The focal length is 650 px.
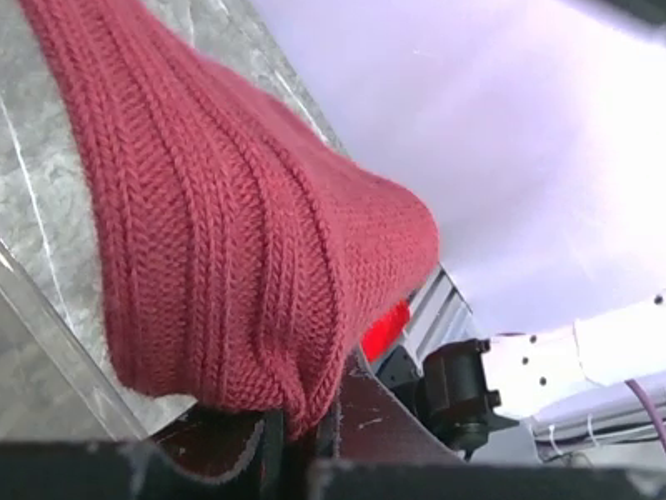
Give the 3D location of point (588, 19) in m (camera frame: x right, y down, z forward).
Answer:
(0.271, -0.245, 0.683)

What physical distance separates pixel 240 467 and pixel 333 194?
0.056 meters

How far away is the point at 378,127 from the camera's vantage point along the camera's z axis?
0.832m

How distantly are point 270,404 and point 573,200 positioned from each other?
748 mm

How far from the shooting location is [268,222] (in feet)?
0.311

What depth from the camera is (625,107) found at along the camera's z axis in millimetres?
706

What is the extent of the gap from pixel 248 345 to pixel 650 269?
78.3cm

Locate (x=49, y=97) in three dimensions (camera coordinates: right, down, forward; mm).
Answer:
(-223, -120, 513)

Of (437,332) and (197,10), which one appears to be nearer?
(197,10)

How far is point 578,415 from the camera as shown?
34.78 inches

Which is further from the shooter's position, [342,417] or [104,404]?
[104,404]

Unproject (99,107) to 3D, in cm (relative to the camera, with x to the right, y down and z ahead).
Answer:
(-3.1, -1.9, 8.8)

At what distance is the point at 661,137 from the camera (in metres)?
0.705

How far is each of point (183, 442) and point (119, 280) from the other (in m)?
0.025

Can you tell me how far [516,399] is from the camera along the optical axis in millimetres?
530

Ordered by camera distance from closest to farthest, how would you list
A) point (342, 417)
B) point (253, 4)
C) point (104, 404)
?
1. point (342, 417)
2. point (104, 404)
3. point (253, 4)

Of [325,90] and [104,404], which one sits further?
[325,90]

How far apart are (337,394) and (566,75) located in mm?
705

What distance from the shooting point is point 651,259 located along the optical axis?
2.515ft

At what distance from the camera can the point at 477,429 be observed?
552 millimetres

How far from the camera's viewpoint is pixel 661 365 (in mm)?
474

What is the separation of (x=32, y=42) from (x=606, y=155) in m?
0.596

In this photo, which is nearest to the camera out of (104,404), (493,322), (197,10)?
(104,404)
